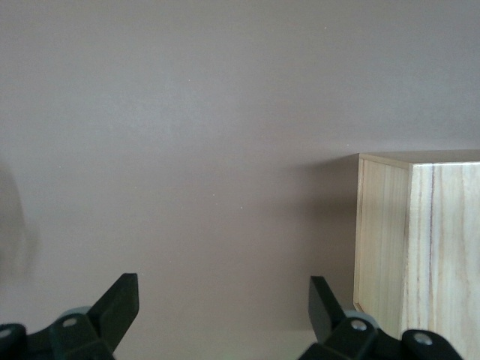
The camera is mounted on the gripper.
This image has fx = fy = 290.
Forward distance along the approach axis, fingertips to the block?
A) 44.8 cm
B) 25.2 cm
B) 25.2 cm
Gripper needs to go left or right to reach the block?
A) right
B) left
A) right
